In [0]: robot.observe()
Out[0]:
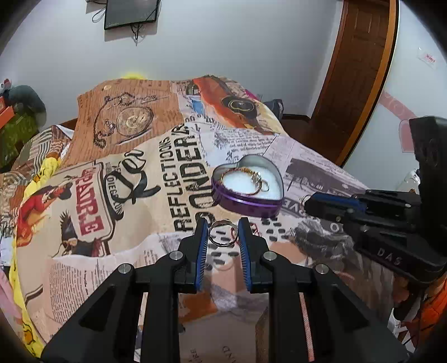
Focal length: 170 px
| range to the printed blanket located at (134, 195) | 217 mm |
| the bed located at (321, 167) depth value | 299 mm |
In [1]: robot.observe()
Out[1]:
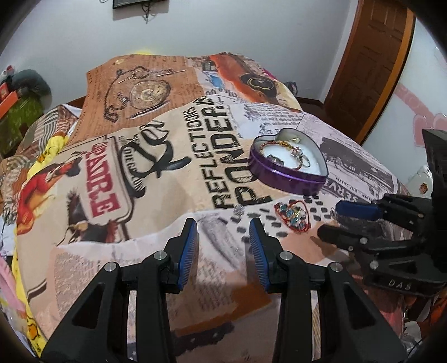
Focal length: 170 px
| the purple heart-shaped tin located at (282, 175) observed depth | 181 mm |
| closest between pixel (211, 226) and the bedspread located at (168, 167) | pixel (211, 226) |
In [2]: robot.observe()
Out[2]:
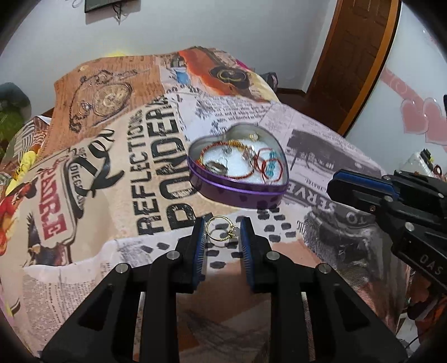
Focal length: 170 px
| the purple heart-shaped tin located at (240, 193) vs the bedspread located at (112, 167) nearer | the purple heart-shaped tin |
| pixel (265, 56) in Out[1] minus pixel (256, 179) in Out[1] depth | 1055 mm |
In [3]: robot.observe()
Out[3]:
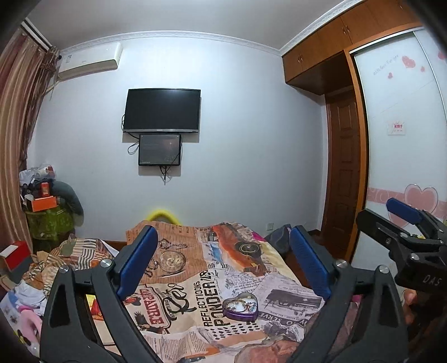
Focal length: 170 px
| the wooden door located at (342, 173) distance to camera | 1765 mm |
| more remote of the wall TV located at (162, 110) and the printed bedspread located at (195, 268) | the wall TV |
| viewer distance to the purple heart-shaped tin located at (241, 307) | 372 mm |
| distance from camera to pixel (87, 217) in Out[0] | 186 mm |
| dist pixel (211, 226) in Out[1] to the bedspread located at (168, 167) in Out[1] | 90 mm |
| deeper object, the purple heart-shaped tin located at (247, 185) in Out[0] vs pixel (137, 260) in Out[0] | the purple heart-shaped tin located at (247, 185) in Out[0] |
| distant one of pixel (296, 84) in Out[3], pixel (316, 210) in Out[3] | pixel (316, 210) in Out[3] |
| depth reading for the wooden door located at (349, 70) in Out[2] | 1122 mm |
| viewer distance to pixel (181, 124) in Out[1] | 248 mm |
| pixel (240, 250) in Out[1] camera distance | 140 mm |
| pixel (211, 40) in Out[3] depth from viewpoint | 1514 mm |
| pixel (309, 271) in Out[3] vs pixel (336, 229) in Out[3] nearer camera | pixel (309, 271) in Out[3] |
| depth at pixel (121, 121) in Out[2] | 247 mm |
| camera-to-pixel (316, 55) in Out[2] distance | 1389 mm |
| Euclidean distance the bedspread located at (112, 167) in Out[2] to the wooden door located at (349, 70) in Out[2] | 2040 mm |
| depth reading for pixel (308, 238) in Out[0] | 194 mm |
